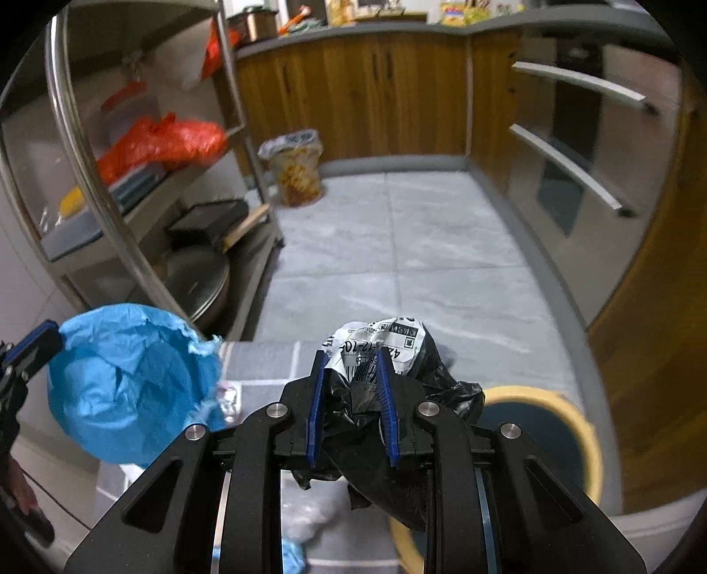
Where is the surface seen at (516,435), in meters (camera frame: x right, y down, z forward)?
(0.047, 0.042, 0.061)

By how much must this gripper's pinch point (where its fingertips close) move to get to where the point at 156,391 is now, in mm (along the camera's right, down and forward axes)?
(-132, 29, 7)

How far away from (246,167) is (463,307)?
1293mm

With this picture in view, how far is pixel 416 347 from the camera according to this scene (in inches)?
4.84

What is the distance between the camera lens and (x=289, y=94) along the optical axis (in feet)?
3.271

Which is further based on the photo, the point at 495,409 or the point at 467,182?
the point at 467,182

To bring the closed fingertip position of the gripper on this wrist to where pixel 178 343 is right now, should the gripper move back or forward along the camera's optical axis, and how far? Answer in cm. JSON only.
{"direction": "forward", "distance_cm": 2.8}

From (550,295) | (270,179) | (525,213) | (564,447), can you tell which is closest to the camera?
(564,447)

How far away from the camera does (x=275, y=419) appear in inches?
2.85

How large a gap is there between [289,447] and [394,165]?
140.8 centimetres

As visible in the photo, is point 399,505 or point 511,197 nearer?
point 399,505

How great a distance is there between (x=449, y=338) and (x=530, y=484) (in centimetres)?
62.2

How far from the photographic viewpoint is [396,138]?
1.161 meters

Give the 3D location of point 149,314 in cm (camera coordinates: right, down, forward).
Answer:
(-13.5, 1.5, 14.2)

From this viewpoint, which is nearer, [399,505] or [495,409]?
[399,505]

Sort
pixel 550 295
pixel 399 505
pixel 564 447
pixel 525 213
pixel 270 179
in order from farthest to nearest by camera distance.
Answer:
1. pixel 270 179
2. pixel 525 213
3. pixel 550 295
4. pixel 564 447
5. pixel 399 505

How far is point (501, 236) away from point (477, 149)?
0.490 meters

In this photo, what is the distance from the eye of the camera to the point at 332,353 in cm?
11.7

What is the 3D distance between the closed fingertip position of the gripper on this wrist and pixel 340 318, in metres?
0.591

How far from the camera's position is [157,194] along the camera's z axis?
338 mm

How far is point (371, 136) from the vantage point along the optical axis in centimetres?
115.9

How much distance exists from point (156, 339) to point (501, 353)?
66.3 centimetres

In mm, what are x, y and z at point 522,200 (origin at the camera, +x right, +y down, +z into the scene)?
(547, -300, 730)

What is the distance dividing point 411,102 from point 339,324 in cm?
105.0

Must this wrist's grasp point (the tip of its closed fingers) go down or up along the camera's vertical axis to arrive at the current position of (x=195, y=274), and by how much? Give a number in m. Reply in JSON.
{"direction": "up", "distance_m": 0.076}

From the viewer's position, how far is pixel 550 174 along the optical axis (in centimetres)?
53.3

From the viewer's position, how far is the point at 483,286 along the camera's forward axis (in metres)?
0.730
